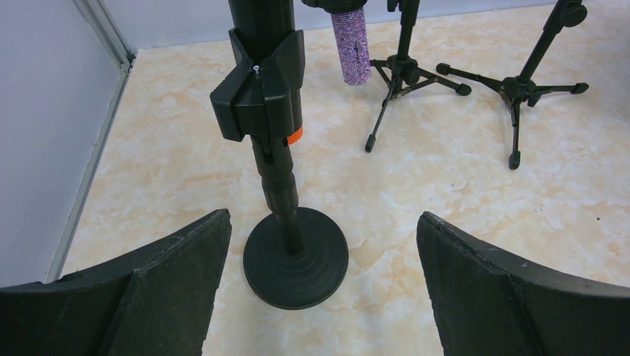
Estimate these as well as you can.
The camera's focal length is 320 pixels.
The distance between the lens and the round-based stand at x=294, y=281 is 12.3 in.
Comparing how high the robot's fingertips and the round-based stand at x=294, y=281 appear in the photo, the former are higher.
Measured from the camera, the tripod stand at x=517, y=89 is 16.8 in away.
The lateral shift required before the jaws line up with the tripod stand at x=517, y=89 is 10.4 in right.
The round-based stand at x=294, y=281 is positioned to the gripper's left.
